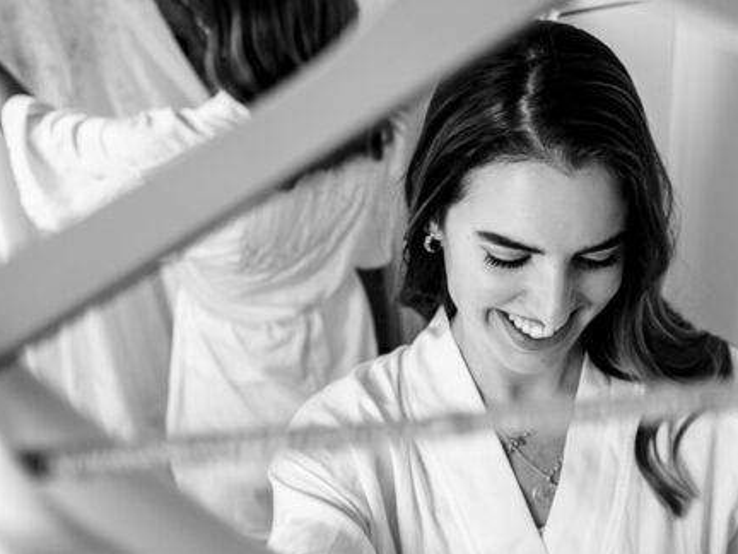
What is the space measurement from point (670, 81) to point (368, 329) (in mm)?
400

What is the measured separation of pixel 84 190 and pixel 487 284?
12.3 inches

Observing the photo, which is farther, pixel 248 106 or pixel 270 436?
pixel 248 106

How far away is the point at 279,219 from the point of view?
1030mm

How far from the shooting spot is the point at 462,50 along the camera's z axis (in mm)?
423

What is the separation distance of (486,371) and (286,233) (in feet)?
0.65

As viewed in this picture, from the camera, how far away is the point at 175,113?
98cm

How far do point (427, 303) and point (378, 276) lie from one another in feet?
0.20

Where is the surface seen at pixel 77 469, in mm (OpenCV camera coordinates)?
(-102, 68, 466)

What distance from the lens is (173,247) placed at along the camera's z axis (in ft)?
1.44

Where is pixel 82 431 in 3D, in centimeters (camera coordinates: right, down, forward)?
(-11, 6, 51)

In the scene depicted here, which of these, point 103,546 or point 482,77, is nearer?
point 103,546

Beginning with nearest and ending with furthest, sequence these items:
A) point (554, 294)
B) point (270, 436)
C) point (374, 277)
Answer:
point (270, 436) < point (554, 294) < point (374, 277)

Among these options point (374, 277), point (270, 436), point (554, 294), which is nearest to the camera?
point (270, 436)

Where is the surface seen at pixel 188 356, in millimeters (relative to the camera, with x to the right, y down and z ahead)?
(-144, 64, 1057)

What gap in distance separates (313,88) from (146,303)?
0.63m

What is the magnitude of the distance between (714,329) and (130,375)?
2.11ft

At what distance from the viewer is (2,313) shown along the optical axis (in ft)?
1.48

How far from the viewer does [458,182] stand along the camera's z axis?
3.01 feet

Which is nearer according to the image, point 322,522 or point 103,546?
point 103,546

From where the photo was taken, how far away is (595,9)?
1.15 metres

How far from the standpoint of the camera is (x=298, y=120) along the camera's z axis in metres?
0.43

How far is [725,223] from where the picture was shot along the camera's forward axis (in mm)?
1286
